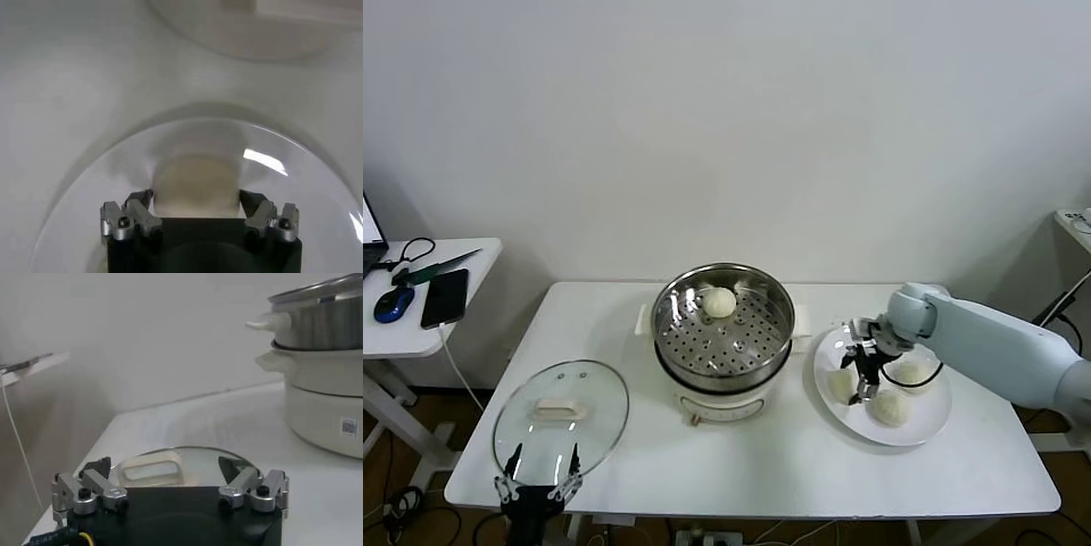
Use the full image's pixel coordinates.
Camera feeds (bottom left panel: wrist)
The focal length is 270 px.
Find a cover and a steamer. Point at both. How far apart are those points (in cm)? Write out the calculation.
Cover: at (165, 460), depth ≈ 34.2 cm
Steamer: at (345, 392), depth ≈ 31.5 cm
Offset across the image ≈ 22.8 cm
Depth offset = 34.2 − 31.5 = 2.7 cm
Straight-line distance = √(offset across the image² + depth offset²) = √(22.8² + 2.7²) = 23.0 cm
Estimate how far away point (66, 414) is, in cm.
82.1
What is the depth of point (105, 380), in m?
0.77
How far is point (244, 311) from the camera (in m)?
0.66
